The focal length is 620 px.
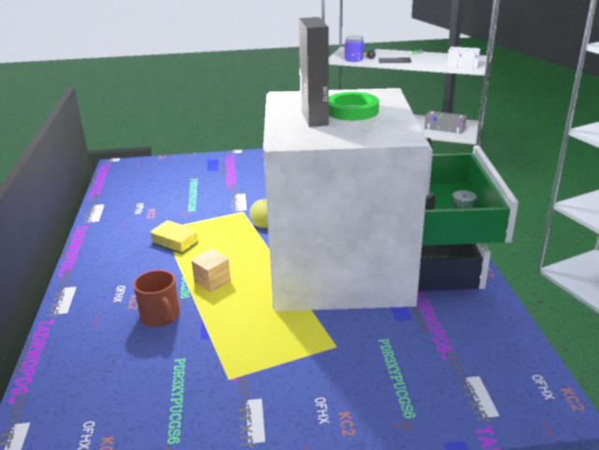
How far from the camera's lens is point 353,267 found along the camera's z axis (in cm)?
122.2

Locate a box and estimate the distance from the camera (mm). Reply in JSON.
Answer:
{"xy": [314, 70], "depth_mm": 1134}

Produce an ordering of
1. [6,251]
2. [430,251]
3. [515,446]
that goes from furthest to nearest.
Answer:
1. [430,251]
2. [6,251]
3. [515,446]

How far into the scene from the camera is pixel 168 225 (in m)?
1.517

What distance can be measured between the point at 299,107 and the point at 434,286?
0.469 m

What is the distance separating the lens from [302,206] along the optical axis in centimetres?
115.1

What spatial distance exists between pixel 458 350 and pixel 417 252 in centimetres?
19.9

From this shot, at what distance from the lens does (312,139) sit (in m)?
1.137

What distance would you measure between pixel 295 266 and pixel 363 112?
1.089ft

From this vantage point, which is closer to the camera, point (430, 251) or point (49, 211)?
point (430, 251)

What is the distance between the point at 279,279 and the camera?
1.233 m

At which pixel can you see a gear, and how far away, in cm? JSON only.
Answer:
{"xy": [463, 200], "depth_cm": 134.0}

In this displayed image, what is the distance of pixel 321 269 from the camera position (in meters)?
1.223

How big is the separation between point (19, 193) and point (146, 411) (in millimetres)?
589

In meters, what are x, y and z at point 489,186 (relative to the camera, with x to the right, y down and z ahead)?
(0.399, -0.082, 1.298)

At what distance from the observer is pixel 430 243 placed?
123.1cm

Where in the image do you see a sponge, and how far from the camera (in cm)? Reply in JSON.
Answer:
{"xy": [174, 237], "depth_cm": 146.6}

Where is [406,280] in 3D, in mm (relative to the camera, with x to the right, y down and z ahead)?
(216, 112, 1241)

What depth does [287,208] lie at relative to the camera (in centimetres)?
115.2
